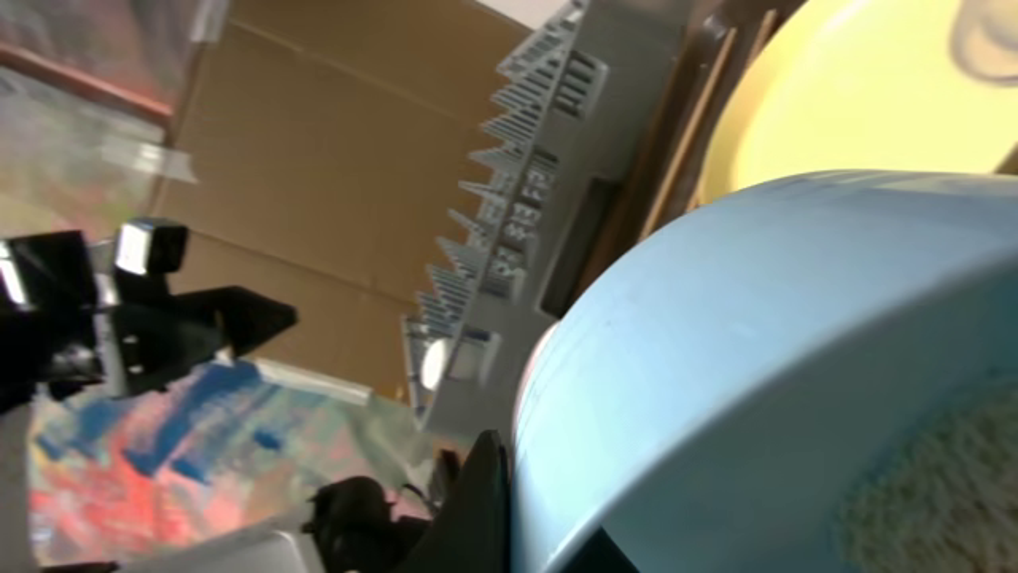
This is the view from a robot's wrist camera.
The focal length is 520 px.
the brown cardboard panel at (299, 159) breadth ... 20 inches.
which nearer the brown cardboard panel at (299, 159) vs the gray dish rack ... The gray dish rack.
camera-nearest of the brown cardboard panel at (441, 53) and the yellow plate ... The yellow plate.
